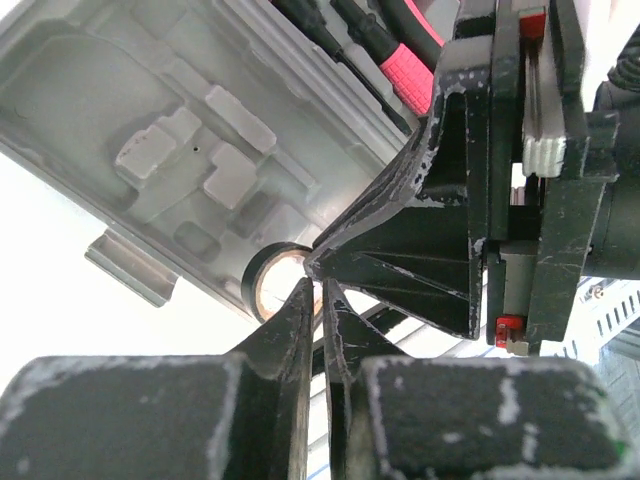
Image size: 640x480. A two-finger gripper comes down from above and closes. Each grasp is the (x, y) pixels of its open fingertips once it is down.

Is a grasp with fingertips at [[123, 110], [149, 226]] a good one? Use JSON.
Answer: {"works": false, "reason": "slips"}

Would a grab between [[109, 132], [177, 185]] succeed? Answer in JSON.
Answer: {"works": true}

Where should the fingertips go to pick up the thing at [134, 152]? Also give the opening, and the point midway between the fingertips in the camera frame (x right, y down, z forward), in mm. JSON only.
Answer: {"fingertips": [[114, 122], [182, 181]], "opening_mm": 41, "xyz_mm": [-87, -44, 193]}

